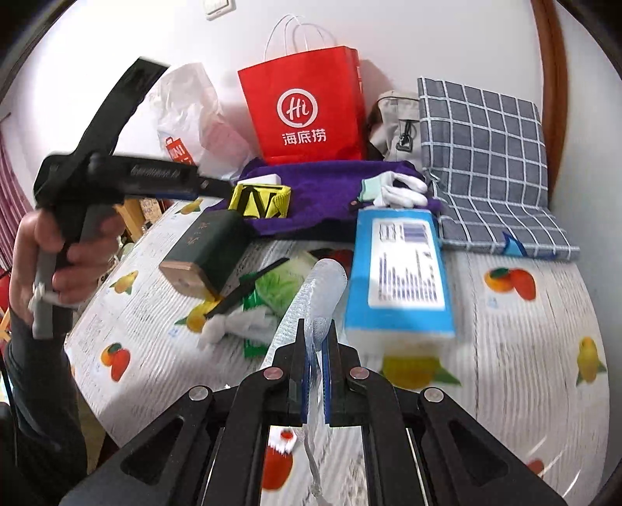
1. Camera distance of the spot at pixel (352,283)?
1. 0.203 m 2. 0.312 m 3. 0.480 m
1
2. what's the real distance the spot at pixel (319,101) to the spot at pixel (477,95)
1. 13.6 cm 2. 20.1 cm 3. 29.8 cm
3
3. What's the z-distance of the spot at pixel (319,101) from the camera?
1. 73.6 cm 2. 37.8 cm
2
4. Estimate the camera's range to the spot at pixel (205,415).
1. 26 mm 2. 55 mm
2
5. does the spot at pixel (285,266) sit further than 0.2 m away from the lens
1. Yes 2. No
1
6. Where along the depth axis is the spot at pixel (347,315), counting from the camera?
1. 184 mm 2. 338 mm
1
